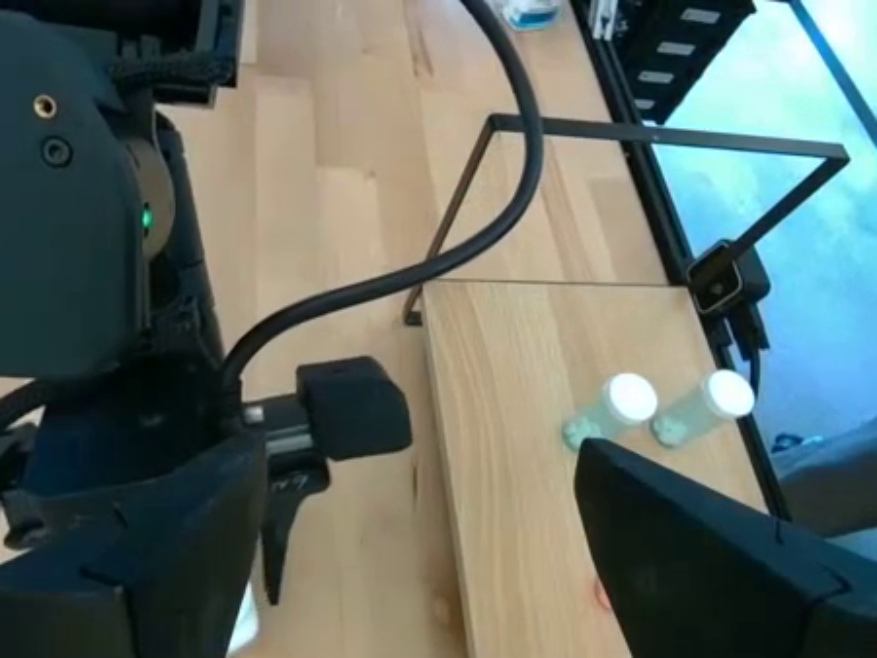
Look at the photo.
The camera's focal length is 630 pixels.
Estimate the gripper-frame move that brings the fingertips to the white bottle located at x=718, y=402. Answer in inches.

6.9 inches right; 3.2 inches down; 8.2 inches forward

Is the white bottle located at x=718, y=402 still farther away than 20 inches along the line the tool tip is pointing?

no

